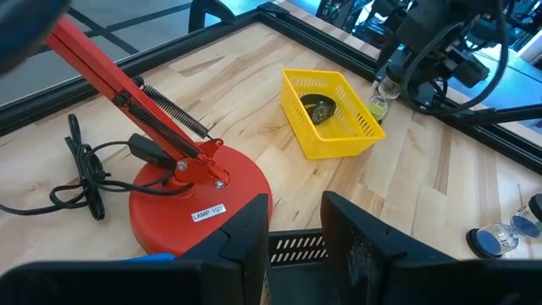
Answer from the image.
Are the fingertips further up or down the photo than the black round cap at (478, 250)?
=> up
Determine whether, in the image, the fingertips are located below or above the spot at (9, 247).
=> above
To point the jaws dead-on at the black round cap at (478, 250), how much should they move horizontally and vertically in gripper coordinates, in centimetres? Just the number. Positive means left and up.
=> [-26.3, -18.6]
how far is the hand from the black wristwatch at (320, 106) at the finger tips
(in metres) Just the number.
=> 0.337
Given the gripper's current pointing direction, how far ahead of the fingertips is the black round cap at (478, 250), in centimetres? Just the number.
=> 19.9
